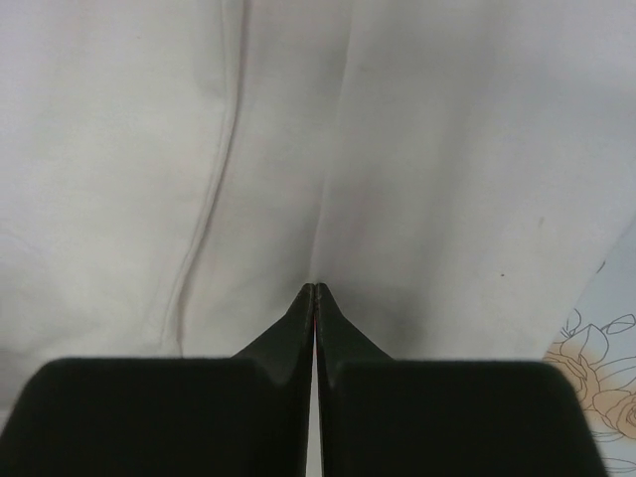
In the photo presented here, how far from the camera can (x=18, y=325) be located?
211mm

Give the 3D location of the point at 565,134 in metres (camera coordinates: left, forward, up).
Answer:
(-0.074, 0.116, 0.032)

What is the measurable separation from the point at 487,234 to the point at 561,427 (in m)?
0.112

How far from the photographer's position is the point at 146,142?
0.480ft

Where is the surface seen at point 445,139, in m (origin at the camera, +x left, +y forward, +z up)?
(-0.041, 0.124, 0.033)

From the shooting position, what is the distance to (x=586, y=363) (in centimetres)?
14.5

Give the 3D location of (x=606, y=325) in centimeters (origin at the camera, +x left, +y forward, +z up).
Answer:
(-10.3, 13.7, -2.9)

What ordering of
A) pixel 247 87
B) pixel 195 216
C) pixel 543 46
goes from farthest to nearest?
pixel 195 216 > pixel 247 87 > pixel 543 46

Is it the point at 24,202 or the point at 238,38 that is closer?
the point at 238,38

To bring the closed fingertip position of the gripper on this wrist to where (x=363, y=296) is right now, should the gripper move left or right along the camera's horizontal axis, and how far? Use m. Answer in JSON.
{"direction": "right", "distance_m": 0.019}

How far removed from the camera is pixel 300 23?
0.118 m

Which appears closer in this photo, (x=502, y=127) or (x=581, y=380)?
(x=502, y=127)

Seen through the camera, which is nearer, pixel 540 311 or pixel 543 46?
pixel 543 46

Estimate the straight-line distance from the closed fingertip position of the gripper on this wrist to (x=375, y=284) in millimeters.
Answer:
24

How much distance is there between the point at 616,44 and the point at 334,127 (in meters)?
0.081

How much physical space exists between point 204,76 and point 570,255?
137 mm

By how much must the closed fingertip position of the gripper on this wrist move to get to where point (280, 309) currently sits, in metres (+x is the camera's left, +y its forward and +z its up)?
(0.015, 0.016, -0.009)

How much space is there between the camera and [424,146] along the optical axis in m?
0.127

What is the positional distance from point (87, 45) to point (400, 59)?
0.107m

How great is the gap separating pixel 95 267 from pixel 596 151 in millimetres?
200

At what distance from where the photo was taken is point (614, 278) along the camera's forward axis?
130mm

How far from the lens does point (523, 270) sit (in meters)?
0.136

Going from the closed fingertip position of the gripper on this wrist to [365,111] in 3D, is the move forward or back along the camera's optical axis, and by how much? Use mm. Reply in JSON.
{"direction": "back", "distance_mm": 23}

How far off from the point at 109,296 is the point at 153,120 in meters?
0.090

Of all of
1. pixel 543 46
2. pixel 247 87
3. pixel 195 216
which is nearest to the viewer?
pixel 543 46

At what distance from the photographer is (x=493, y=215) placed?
0.130 metres

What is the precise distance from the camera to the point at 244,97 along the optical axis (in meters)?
0.132
